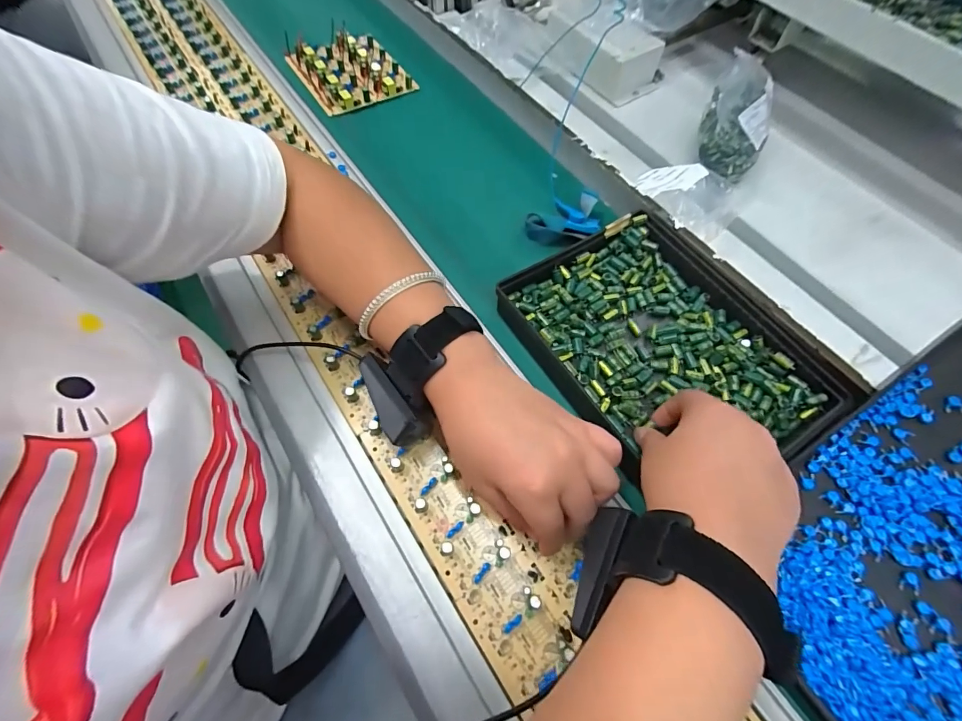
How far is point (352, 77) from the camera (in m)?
0.505
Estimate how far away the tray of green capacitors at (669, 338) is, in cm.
33.0
